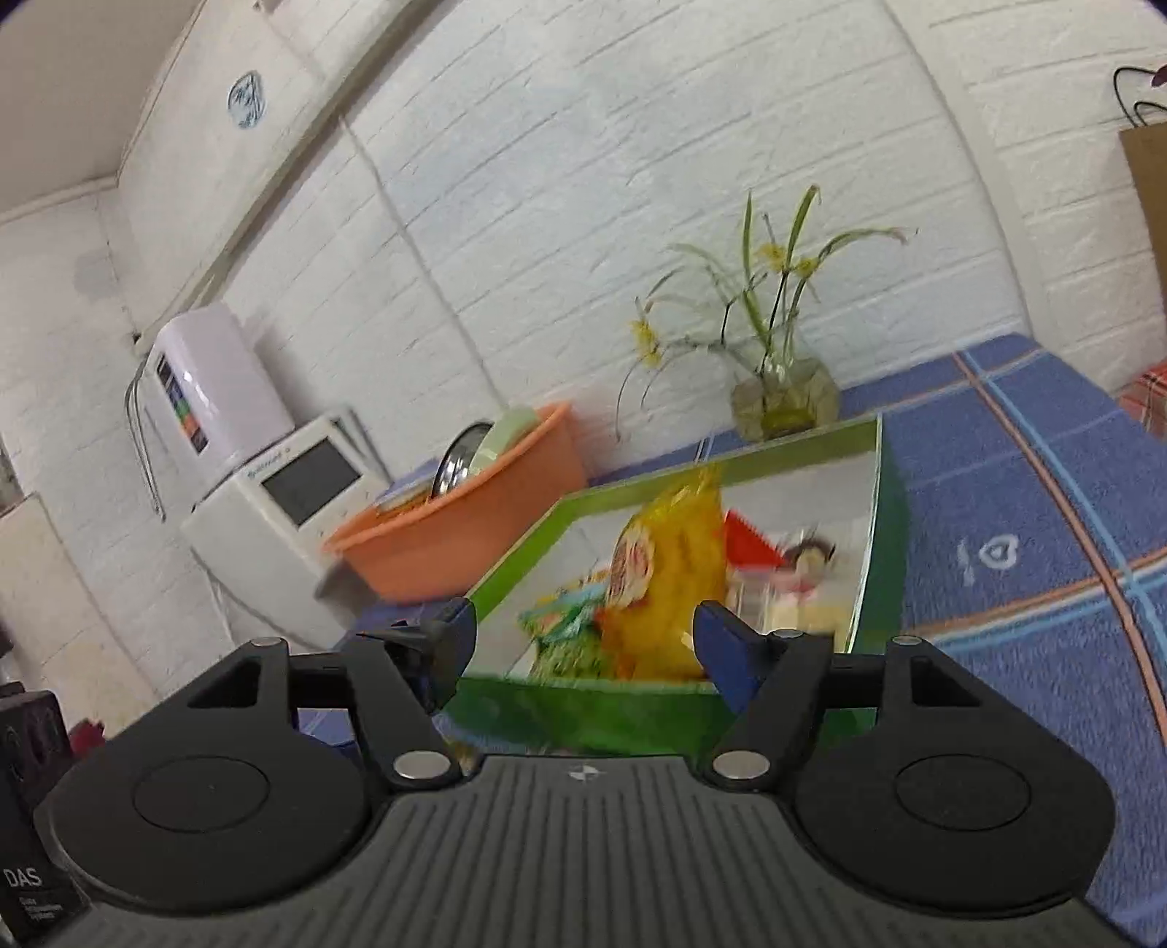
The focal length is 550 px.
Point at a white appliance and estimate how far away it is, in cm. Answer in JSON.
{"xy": [257, 531], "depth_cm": 73.5}
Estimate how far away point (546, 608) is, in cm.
33.4
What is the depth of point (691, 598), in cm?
22.0
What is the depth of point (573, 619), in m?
0.310
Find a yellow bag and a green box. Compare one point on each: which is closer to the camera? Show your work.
Yellow bag: at (670, 551), depth ≈ 23.4 cm
Green box: at (828, 478), depth ≈ 33.9 cm
Compare the depths: 23.4 < 33.9
Closer to the camera: yellow bag
